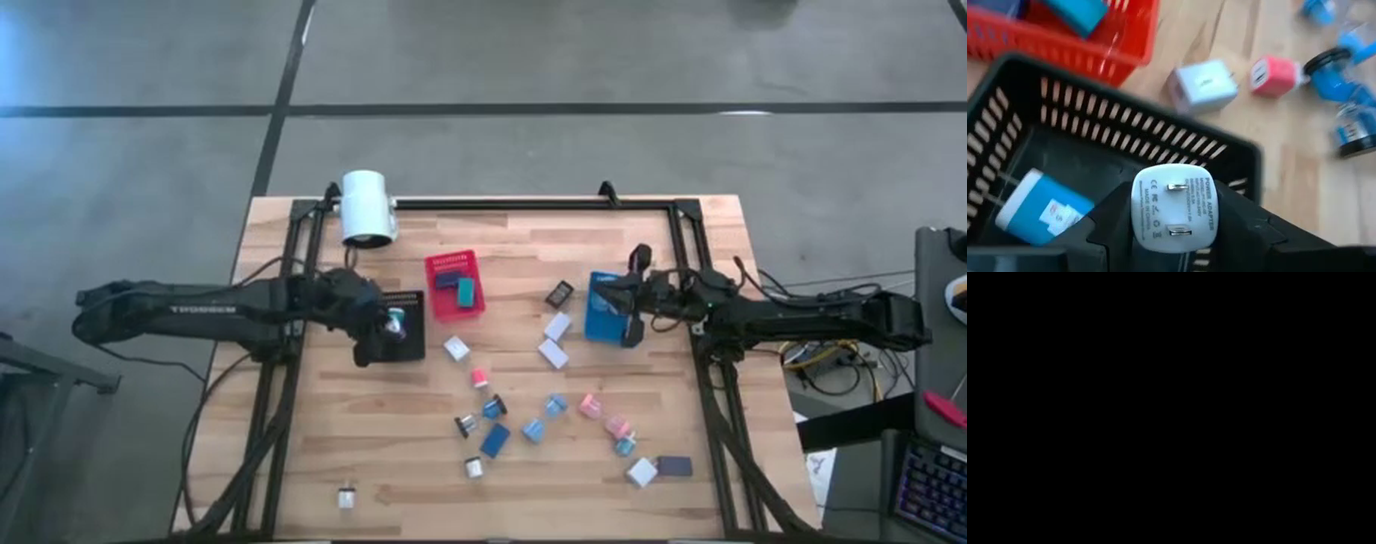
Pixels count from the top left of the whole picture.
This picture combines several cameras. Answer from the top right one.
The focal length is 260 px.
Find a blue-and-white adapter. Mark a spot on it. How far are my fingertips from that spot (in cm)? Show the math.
Where the fingertips would meet: at (1171, 191), depth ≈ 11.0 cm
Blue-and-white adapter: at (1040, 207), depth ≈ 12.7 cm
Ahead = object depth - fingertip depth = 12.7 - 11.0 = 1.7 cm
Right of the fingertips ≈ -6.3 cm
Down from the fingertips ≈ 1.1 cm
Total distance = √(ahead² + right² + down²) = √(1.7² + (-6.3)² + 1.1²) = 6.6 cm
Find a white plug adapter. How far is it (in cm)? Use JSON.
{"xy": [1170, 206], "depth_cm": 8.6}
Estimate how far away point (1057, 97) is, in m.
0.152
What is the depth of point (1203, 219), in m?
0.086
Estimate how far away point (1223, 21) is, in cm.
27.7
